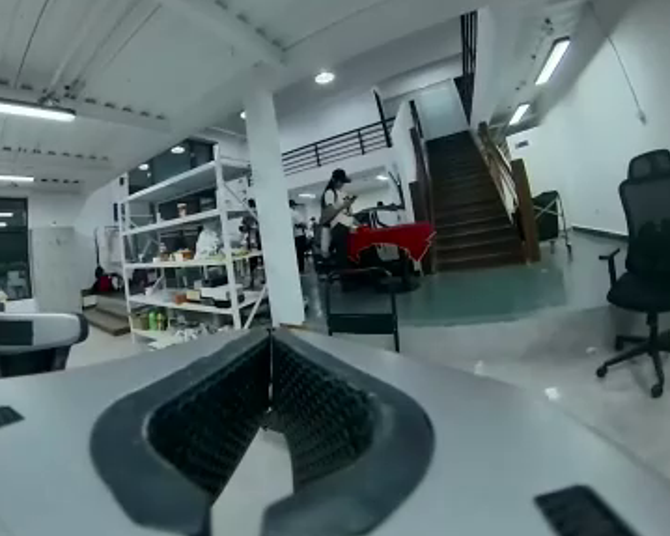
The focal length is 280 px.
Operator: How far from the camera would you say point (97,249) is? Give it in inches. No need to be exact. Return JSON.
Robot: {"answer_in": 192}
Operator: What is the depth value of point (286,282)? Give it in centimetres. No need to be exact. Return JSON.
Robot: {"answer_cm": 264}
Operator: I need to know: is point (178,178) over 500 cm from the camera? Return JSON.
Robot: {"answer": false}
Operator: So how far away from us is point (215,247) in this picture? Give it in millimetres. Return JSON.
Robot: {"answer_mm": 2337}
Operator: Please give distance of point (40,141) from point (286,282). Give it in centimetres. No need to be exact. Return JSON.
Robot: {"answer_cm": 403}
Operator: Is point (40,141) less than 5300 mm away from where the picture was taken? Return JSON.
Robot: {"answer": true}
